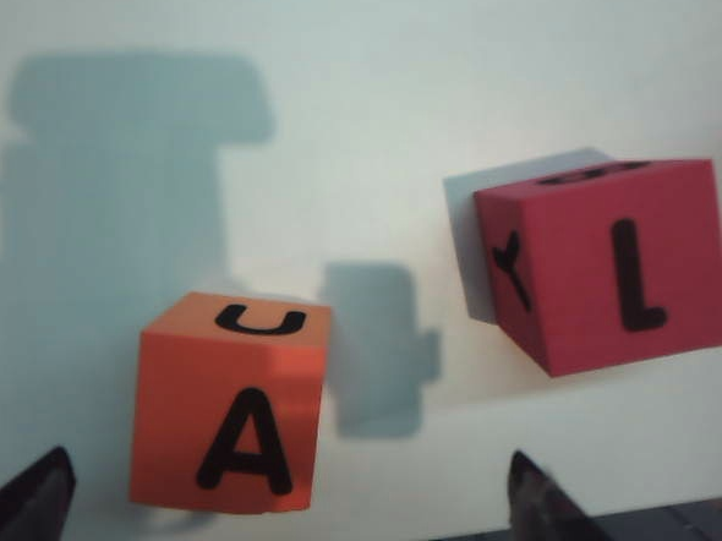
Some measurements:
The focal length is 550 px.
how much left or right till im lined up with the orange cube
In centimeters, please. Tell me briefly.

Roughly 2.2 cm to the left for the orange cube.

